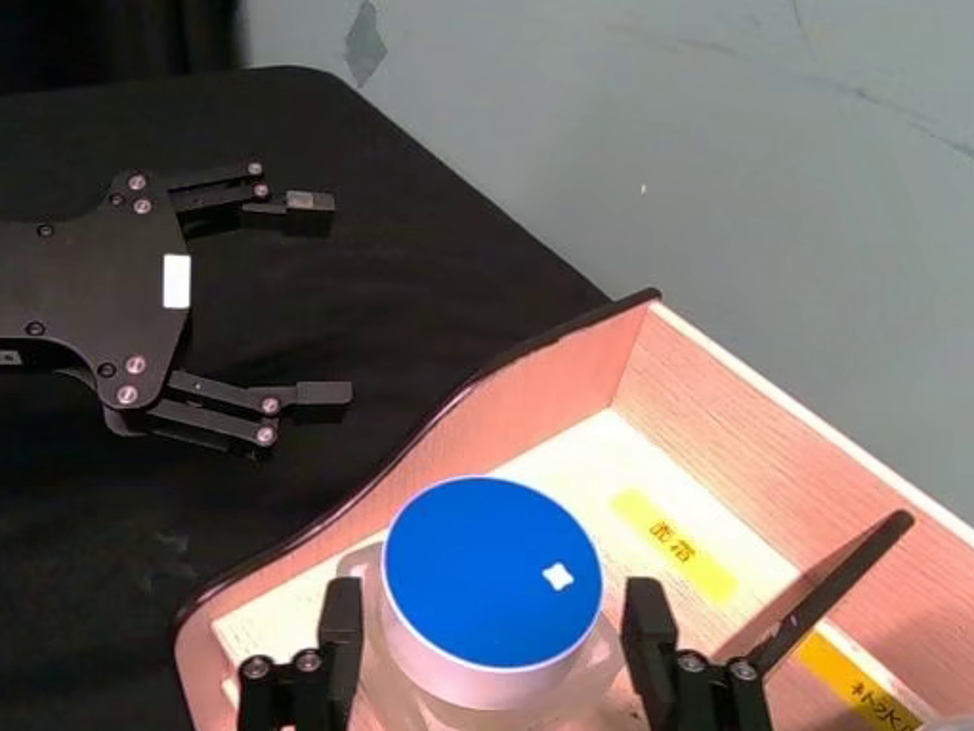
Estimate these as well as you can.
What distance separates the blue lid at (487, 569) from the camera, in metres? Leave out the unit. 0.155
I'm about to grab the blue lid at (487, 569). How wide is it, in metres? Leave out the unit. 0.045
